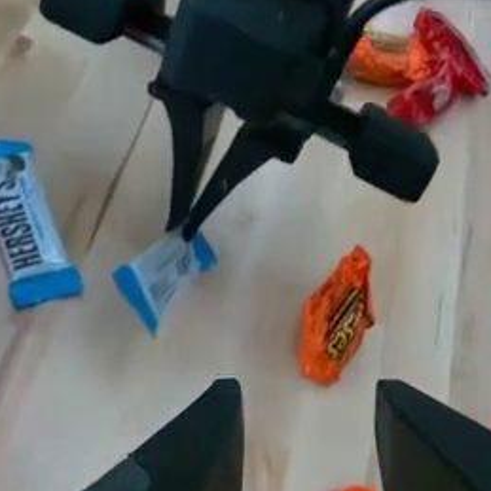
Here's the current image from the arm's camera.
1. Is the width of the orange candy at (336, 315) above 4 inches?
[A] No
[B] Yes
A
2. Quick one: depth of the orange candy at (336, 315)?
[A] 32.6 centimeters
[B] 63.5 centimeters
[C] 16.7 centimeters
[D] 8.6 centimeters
A
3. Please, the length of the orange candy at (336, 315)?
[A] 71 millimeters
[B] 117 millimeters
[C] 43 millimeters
A
